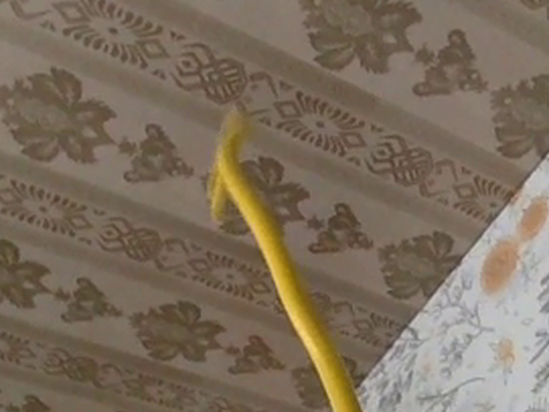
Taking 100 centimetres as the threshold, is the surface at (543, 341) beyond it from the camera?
no
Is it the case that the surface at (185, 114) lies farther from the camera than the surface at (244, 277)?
no
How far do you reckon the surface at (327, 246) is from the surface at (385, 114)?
11.2 centimetres
